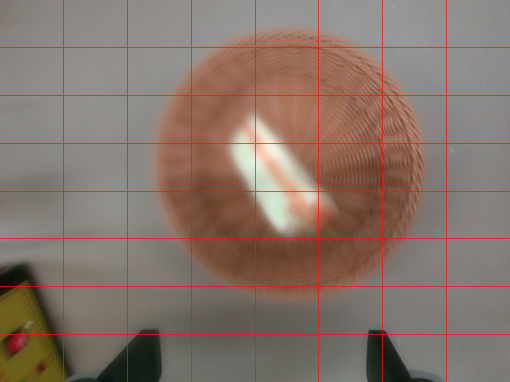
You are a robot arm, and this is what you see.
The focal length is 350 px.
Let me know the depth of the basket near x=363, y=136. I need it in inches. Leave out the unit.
16.0
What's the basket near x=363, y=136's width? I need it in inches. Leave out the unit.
11.3
